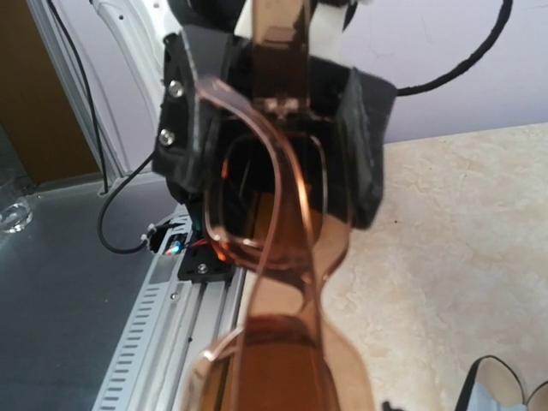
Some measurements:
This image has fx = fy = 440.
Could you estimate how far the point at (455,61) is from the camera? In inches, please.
25 inches
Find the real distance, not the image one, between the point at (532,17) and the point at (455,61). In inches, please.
5 inches
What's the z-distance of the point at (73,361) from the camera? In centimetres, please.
45 centimetres
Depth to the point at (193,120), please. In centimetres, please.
13 centimetres
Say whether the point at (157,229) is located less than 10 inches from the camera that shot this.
Nope
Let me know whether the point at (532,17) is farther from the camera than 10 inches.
Yep
